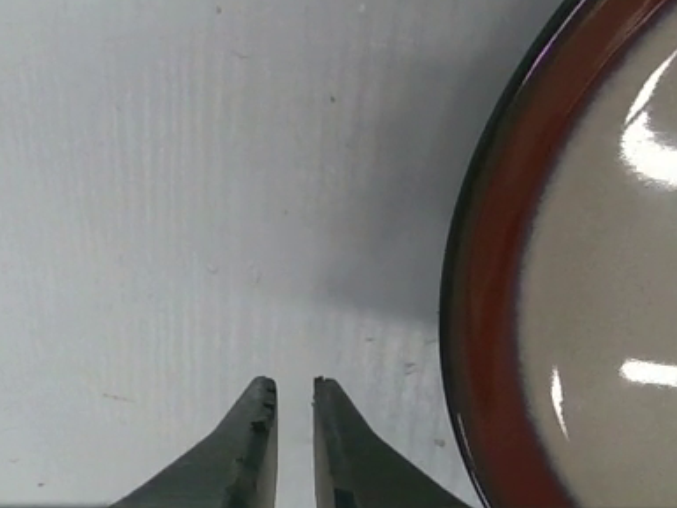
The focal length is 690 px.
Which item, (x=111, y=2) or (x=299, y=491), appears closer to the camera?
(x=111, y=2)

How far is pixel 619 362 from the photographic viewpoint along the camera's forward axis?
0.166 meters

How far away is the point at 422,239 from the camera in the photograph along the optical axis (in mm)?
168

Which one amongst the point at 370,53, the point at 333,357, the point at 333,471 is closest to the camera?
the point at 333,471

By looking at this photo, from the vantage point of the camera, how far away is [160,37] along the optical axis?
0.167m

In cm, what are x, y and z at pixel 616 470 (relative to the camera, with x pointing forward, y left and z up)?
(17.4, -7.1, -5.5)

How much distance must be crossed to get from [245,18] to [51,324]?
0.346 feet

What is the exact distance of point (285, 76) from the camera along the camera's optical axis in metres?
0.164

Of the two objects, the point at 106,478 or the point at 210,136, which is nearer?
the point at 210,136

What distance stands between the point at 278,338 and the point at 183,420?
0.043 m

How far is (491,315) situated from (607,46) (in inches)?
2.30

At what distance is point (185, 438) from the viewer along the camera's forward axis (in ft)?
0.658

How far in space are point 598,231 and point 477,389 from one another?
0.045 m

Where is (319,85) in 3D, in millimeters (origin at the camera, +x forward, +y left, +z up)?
(163, 5, 39)

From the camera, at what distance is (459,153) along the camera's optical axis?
160 mm

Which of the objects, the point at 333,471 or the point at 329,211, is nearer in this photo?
the point at 333,471

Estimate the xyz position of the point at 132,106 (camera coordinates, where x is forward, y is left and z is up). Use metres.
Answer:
(0.174, 0.052, 0.037)

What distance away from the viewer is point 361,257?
0.173 metres

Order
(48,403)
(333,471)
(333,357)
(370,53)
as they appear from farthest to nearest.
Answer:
(48,403) → (333,357) → (370,53) → (333,471)

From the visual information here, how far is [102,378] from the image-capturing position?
0.201 meters

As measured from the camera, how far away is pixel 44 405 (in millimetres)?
209

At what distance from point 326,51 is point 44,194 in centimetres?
8.8
